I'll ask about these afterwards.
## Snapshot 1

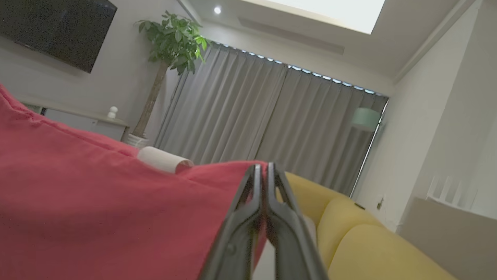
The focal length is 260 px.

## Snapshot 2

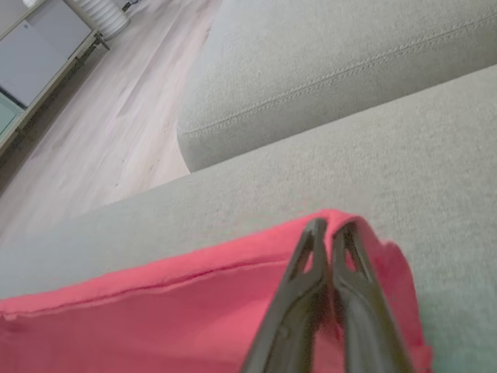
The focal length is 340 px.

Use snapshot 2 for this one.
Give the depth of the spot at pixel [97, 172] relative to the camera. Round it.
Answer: 5 ft
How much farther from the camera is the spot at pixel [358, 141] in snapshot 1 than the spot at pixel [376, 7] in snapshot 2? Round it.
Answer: 10 ft
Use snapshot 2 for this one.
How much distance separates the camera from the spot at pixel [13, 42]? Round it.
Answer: 8 ft
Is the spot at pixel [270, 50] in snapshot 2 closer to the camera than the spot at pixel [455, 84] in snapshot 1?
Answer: yes
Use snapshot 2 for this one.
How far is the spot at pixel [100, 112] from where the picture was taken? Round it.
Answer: 7 ft
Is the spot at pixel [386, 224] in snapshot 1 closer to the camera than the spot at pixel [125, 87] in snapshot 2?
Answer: yes
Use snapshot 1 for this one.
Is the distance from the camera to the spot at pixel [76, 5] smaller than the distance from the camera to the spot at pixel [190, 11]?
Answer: yes
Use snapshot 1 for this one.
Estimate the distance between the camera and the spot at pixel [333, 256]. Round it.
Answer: 4 ft
